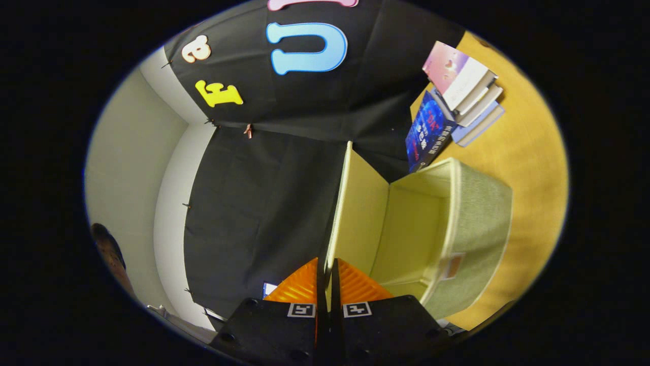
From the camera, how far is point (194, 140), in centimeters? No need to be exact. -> 106 cm
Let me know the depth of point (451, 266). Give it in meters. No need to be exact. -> 0.13 m
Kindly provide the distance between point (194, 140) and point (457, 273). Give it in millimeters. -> 1767 mm
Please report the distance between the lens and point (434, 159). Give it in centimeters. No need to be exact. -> 41 cm
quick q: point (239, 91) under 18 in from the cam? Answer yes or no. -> No
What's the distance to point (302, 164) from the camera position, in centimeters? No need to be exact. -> 100 cm
